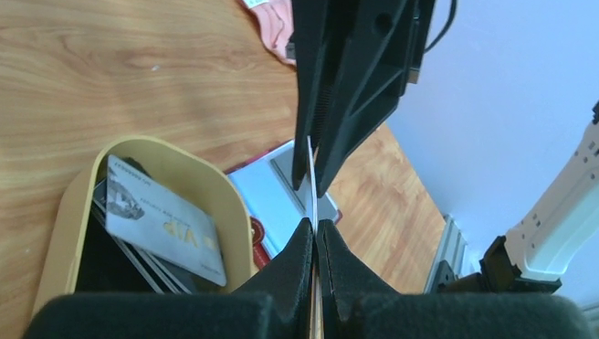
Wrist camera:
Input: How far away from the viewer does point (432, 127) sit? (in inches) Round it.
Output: 31 in or so.
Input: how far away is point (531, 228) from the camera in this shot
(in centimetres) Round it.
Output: Looks like 43 cm.
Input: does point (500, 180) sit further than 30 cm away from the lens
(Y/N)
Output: Y
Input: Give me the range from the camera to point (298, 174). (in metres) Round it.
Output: It's about 0.19 m away.
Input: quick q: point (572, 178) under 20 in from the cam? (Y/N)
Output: Y
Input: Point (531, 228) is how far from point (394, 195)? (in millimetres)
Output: roughly 224 mm
